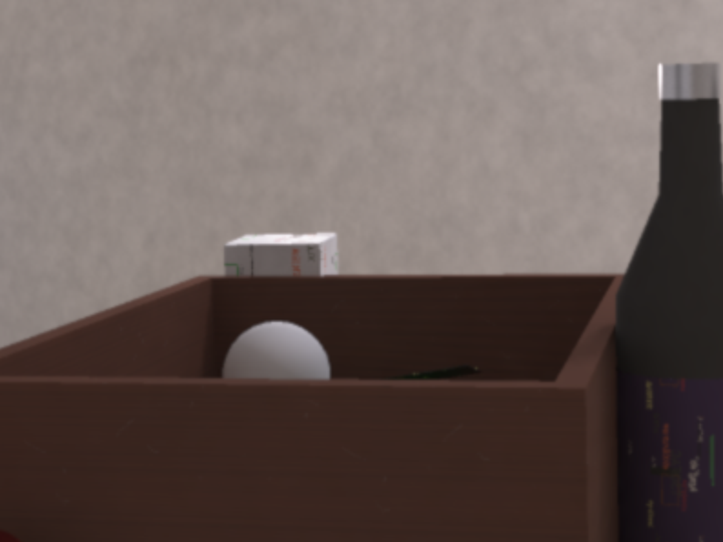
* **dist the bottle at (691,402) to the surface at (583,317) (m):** 0.266
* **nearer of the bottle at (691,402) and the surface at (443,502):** surface at (443,502)
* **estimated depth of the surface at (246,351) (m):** 0.973
